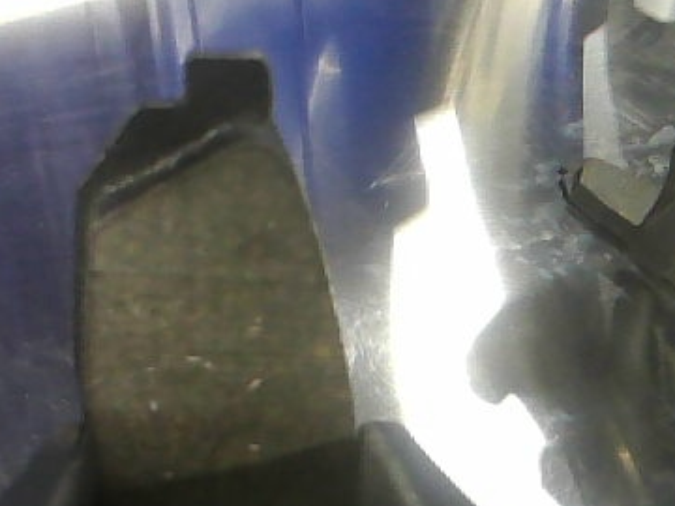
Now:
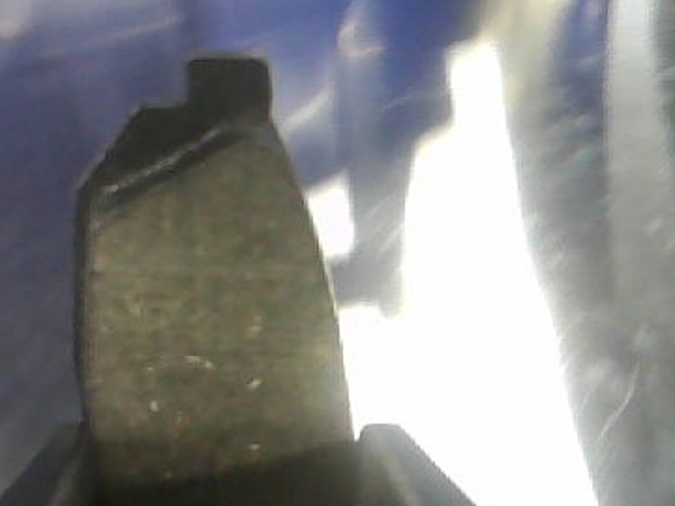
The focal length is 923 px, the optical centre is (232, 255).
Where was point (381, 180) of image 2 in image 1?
[360, 269]
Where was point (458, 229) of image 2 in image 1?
[446, 325]
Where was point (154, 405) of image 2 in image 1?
moved
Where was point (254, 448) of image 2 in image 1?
moved
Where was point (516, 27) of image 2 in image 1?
[494, 83]
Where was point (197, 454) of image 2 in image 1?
moved
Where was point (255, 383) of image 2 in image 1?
moved
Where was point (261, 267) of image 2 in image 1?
moved
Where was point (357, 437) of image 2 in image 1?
moved
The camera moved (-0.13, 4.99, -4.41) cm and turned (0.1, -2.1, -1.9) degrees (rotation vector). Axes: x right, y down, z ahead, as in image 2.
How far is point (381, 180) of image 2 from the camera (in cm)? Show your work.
In image 1: (360, 269)
Lens distortion: small
With the camera's turn undone = (360, 269) rotated by (-0.1, 2.1, 1.9) degrees = (394, 276)
Shift in y = 276 - 180 = 96 px
Pixels from centre = 276 - 255 = 21 px
Depth = (focal length * move down - pixels from centre * move ahead) / shift = (923 * 4.99 - 21 * (-4.41)) / 96 = (4605.77 - (-92.61)) / 96 = 4698.38 / 96 = 48.9 cm
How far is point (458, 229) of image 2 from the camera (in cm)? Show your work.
In image 1: (446, 325)
Lens distortion: small
With the camera's turn undone = (446, 325) rotated by (-0.1, 2.1, 1.9) degrees = (479, 335)
Shift in y = 335 - 229 = 106 px
Pixels from centre = 335 - 255 = 80 px
Depth = (focal length * move down - pixels from centre * move ahead) / shift = (923 * 4.99 - 80 * (-4.41)) / 106 = (4605.77 - (-352.8)) / 106 = 4958.57 / 106 = 46.8 cm
